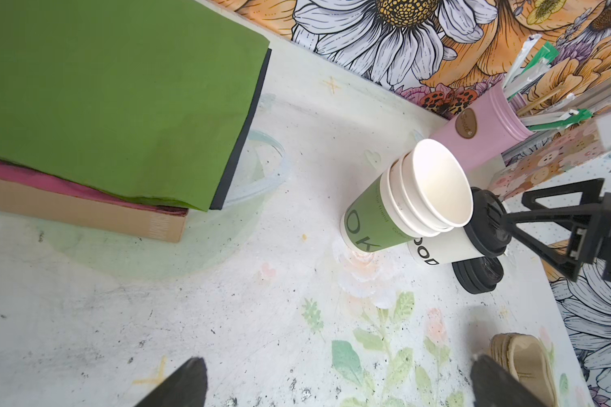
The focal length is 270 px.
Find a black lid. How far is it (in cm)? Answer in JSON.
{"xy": [489, 236], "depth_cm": 32.8}
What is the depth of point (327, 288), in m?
0.32
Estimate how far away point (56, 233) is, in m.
0.21
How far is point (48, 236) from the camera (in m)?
0.20
